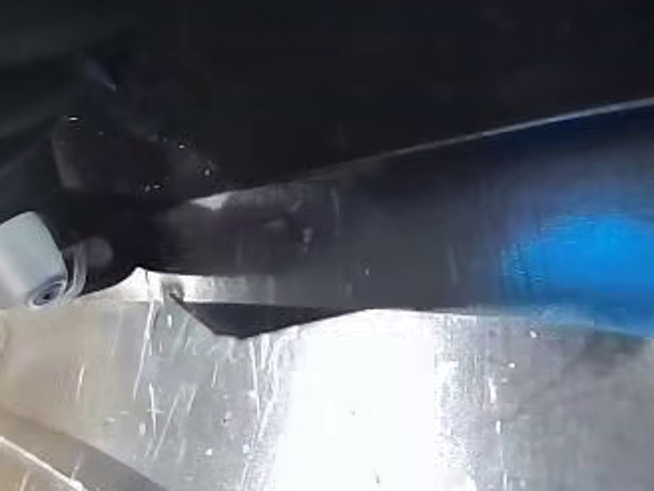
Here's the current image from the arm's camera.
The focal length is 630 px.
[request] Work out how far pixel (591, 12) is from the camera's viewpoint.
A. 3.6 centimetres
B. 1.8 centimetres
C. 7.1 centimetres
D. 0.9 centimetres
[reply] C
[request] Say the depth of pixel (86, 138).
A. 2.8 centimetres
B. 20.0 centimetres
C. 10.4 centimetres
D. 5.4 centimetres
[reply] C
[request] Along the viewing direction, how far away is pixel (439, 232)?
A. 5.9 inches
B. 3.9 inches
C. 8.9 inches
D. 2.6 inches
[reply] B
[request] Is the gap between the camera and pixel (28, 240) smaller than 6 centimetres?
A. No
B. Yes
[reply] A
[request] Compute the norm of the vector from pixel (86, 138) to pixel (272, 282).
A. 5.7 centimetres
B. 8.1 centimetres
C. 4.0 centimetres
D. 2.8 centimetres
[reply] C
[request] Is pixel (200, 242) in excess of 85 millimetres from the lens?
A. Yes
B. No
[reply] A
